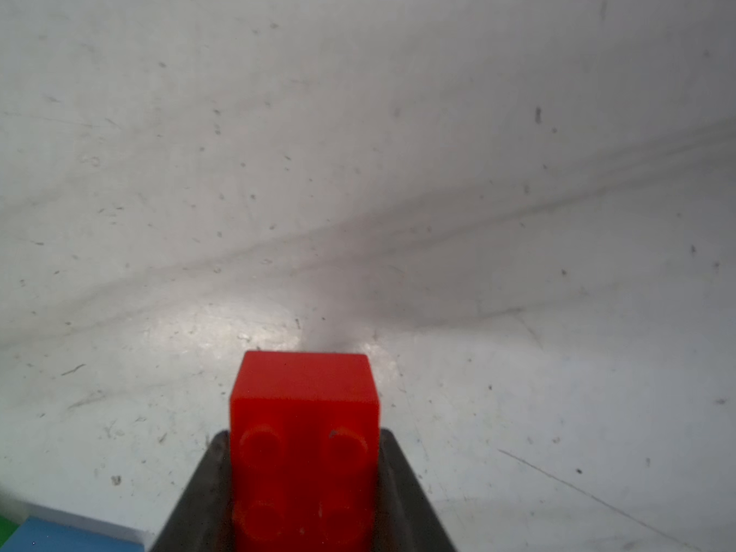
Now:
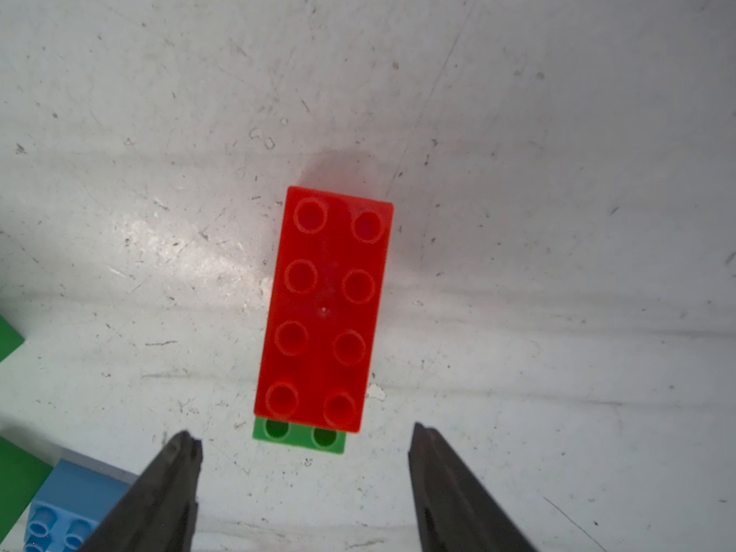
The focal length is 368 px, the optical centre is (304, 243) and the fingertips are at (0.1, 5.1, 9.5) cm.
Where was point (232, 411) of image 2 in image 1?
[151, 425]
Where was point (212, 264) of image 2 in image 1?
[90, 281]
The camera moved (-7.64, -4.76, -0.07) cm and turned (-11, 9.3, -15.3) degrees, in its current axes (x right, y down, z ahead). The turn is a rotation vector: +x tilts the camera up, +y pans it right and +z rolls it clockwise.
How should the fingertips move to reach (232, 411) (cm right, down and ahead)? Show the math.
In image 1: (151, 425)
Lens distortion: small
With the camera's turn undone = (151, 425) rotated by (11, -9.3, 15.3) degrees = (53, 302)
Parallax in x = 53 - 232 = -179 px
Pixels from centre = 53 - 304 = -251 px
Depth = (focal length * move right - pixels from centre * move ahead) / parallax = (368 * (-7.64) - (-251) * (-0.07)) / (-179) = (-2811.52 - 17.57) / (-179) = -2829.09 / (-179) = 15.8 cm
Right of the camera: about -3.1 cm
Down from the camera: about 6.7 cm
From the fingertips = (right, down, depth) - fingertips = (-3.1, 6.7, 15.8) - (0.1, 5.1, 9.5) = (-3.2, 1.6, 6.3) cm
Would the fingertips close on that exact spot? no
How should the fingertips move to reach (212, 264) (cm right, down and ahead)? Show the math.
In image 1: (90, 281)
Lens distortion: small
With the camera's turn undone = (90, 281) rotated by (11, -9.3, 15.3) degrees = (4, 137)
Parallax in x = 4 - 212 = -208 px
Pixels from centre = 4 - 304 = -300 px
Depth = (focal length * move right - pixels from centre * move ahead) / parallax = (368 * (-7.64) - (-300) * (-0.07)) / (-208) = (-2811.52 - 21) / (-208) = -2832.52 / (-208) = 13.6 cm
Right of the camera = (x - centre x) * depth / focal length = (212 - 304) * 13.6 / 368 = -3.4 cm
Down from the camera = (y - centre y) * depth / focal length = (264 - 243) * 13.6 / 368 = 0.8 cm
From the fingertips = (right, down, depth) - fingertips = (-3.4, 0.8, 13.6) - (0.1, 5.1, 9.5) = (-3.5, -4.3, 4.1) cm
Would the fingertips close on that exact spot? no
